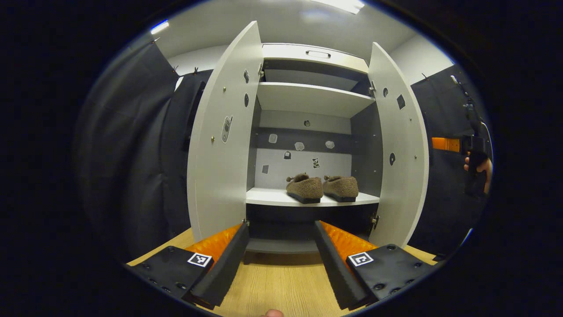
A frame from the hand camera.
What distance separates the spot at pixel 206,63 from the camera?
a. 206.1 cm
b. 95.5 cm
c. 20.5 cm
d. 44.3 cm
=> b
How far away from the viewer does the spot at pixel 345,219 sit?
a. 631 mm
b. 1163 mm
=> a
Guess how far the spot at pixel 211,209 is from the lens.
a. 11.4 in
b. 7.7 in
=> b
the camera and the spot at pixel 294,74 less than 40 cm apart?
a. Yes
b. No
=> b
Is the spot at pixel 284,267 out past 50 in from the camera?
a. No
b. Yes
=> a
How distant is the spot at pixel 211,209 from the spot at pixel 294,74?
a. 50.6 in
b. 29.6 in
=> b
